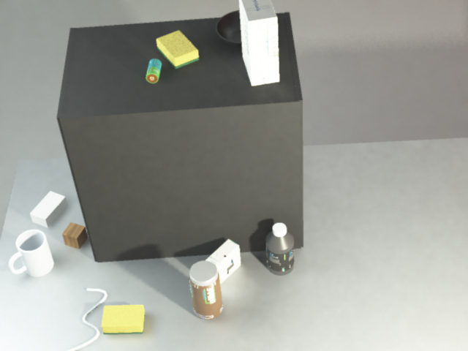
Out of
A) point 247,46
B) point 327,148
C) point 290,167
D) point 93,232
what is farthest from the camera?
point 327,148

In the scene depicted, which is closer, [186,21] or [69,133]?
[69,133]

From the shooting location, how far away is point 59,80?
3.589 m

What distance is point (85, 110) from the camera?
1.808 m

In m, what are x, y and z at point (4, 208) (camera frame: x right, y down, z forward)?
(-0.806, 0.117, 3.099)

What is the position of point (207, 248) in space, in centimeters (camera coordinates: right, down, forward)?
(-6.3, 17.4, 210.0)

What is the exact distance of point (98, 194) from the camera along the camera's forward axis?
1.954m

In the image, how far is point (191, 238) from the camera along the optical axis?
6.789 feet

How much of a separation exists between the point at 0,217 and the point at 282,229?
142.5 cm

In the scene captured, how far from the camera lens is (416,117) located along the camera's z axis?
130.24 inches

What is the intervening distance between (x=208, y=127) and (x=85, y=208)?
0.366m

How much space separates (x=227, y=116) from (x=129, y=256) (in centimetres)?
49.3

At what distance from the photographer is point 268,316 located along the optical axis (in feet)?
6.494

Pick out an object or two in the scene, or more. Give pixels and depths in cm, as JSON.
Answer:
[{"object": "battery", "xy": [153, 71], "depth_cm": 184.4}, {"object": "jar", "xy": [205, 289], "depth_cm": 189.9}]

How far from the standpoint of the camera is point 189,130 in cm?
183.1

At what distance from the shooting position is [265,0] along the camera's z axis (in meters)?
1.766

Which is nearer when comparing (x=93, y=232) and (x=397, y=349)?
(x=397, y=349)

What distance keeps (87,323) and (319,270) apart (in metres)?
0.547
